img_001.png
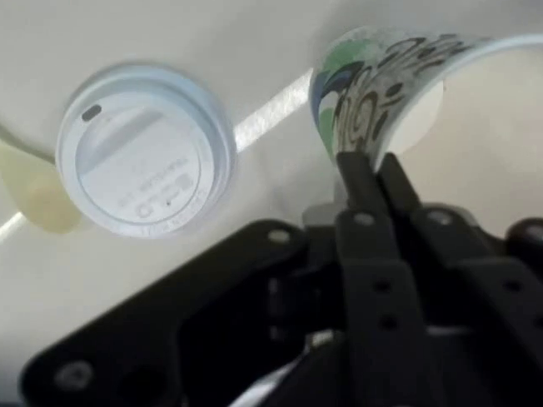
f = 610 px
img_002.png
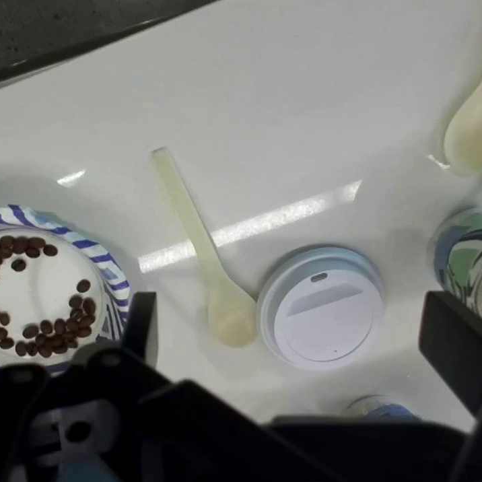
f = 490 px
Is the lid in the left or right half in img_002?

right

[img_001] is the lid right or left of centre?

left

